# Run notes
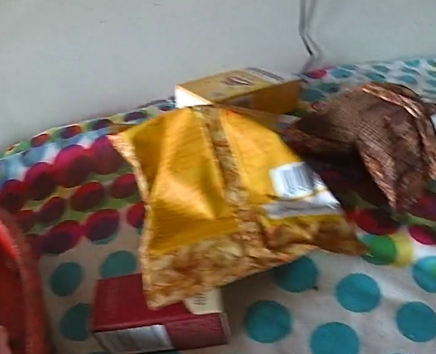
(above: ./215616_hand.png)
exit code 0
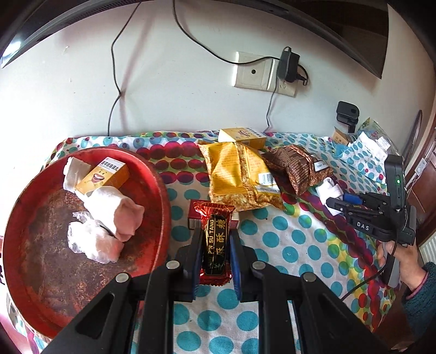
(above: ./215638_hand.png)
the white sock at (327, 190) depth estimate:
253mm
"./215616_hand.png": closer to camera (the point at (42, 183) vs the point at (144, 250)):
The point at (144, 250)
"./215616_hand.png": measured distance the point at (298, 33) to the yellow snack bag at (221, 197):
252mm
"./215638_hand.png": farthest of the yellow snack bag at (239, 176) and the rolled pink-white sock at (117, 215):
The yellow snack bag
